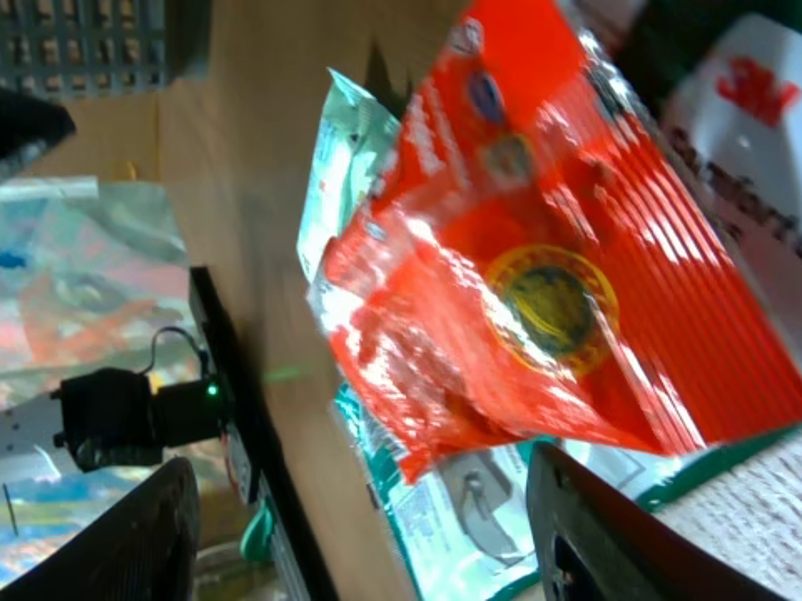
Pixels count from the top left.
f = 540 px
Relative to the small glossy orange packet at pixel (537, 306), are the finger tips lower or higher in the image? lower
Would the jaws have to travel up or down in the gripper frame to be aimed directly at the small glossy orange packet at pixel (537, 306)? up
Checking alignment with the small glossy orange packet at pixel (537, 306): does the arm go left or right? right
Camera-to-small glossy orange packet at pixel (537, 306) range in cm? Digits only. 11.6
